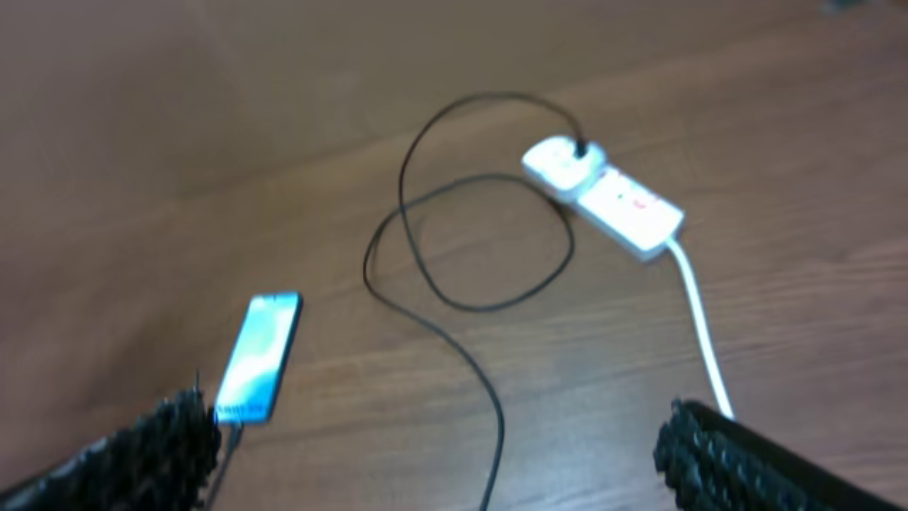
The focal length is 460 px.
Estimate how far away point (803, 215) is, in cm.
46.1
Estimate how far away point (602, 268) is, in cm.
48.8
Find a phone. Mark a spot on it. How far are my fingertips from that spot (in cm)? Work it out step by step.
Where the fingertips would meet: pixel (448, 423), depth ≈ 9.5 cm
Phone: pixel (244, 403), depth ≈ 50.5 cm
Ahead = object depth − fingertip depth = 50.5 − 9.5 = 41.0 cm
Right of the fingertips ≈ -22.6 cm
Down from the fingertips ≈ 13.0 cm
Distance = √(ahead² + right² + down²) = √(41.0² + (-22.6)² + 13.0²) = 48.6 cm
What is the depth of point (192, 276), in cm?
67.0
